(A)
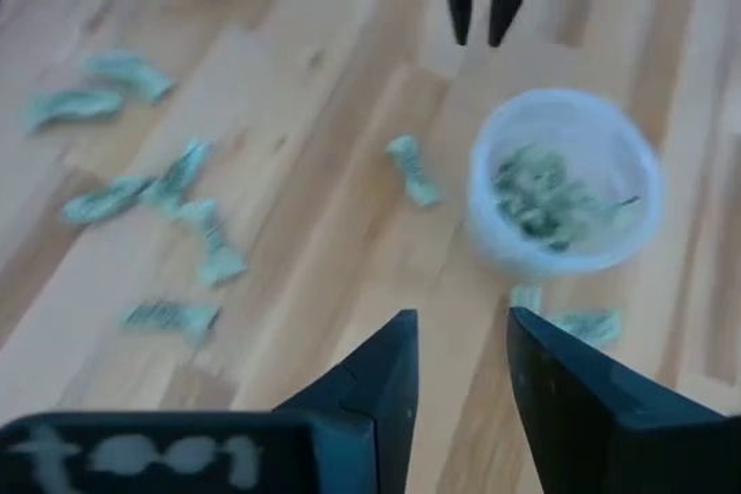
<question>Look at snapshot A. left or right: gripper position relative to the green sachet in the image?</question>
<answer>right</answer>
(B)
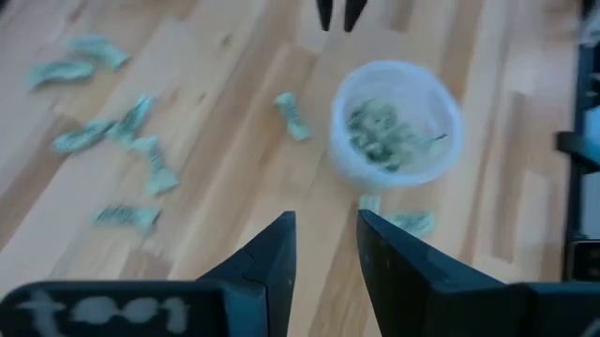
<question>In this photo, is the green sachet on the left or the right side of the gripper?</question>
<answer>left</answer>
